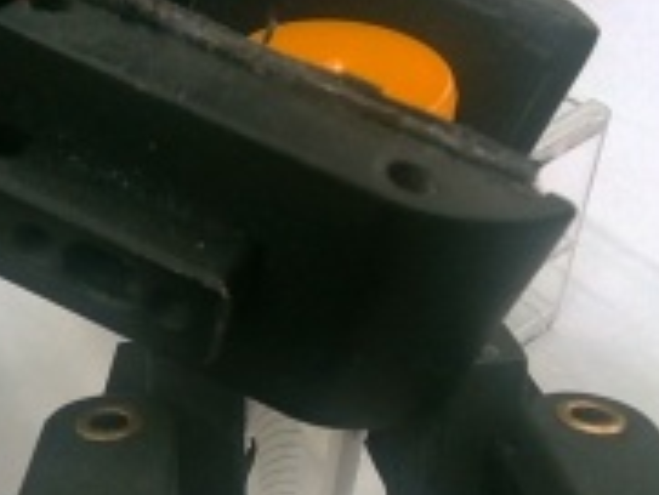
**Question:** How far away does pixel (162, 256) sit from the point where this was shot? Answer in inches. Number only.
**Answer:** 2.7

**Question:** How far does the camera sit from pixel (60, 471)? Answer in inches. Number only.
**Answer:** 2.5

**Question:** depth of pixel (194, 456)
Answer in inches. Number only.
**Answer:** 3.1

